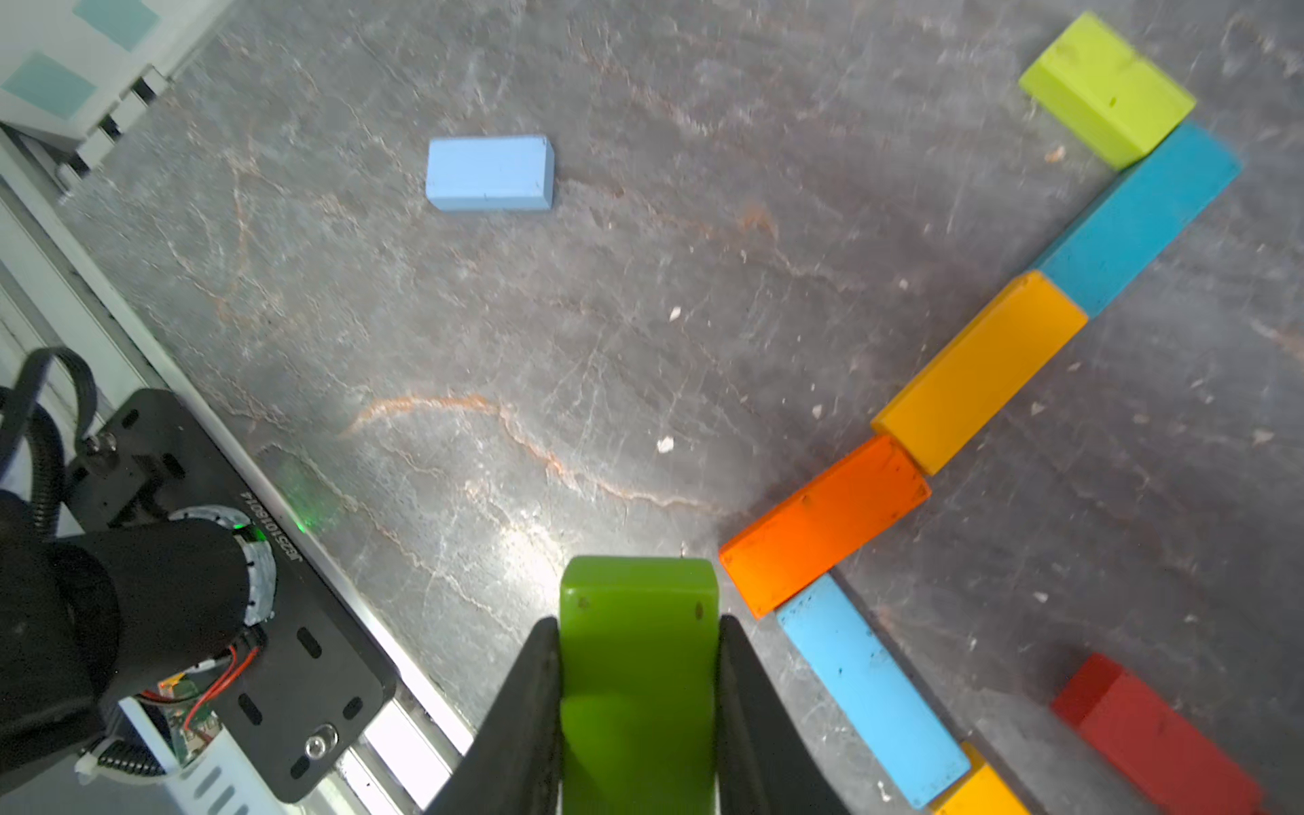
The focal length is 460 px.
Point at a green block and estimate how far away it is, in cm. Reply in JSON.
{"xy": [1116, 100], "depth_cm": 20.1}
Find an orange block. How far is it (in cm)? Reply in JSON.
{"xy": [871, 487], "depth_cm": 19.4}
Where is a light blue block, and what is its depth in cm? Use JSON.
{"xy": [917, 751], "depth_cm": 18.3}
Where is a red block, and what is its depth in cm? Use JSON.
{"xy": [1120, 717], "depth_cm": 17.8}
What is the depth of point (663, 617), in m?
0.085
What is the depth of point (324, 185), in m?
0.248
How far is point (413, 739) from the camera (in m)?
0.214
